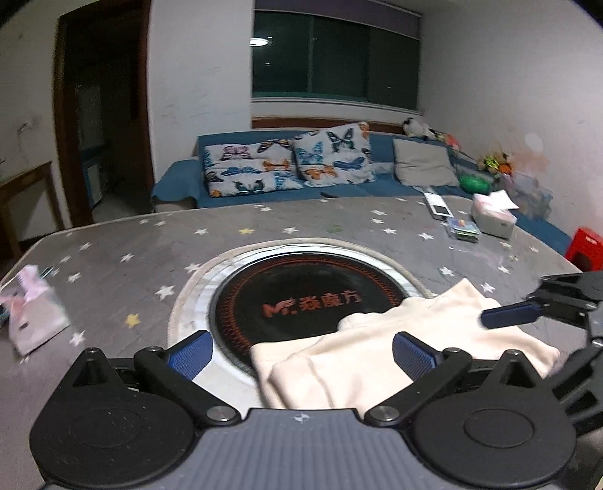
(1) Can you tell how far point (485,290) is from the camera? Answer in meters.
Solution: 0.339 meters.
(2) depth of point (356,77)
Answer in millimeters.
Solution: 2577 millimeters.
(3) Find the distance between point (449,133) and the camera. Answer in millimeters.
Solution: 2521 millimeters.
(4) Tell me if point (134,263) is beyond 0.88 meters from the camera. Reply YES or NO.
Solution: NO.
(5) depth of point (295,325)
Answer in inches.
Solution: 11.5 inches.
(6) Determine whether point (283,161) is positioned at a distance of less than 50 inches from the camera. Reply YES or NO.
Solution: NO.
